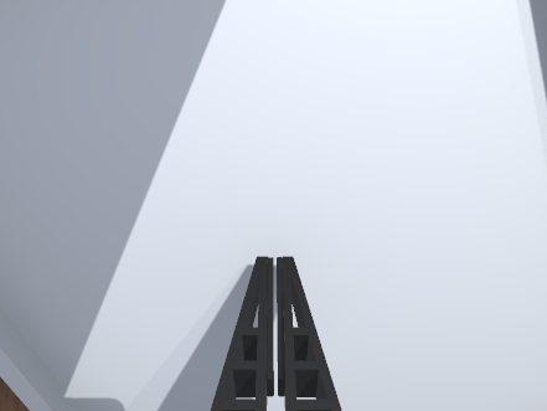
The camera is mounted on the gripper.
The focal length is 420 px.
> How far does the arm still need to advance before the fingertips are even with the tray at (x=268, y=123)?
Roughly 1.8cm.
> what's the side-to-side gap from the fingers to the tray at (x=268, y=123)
About 0.2cm to the left, I think.
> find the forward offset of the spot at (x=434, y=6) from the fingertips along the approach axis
3.0cm forward.
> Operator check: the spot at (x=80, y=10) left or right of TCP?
Left.
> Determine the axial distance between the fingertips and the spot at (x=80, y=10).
About 2.4cm along the axis.
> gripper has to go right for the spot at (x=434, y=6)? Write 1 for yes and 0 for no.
1
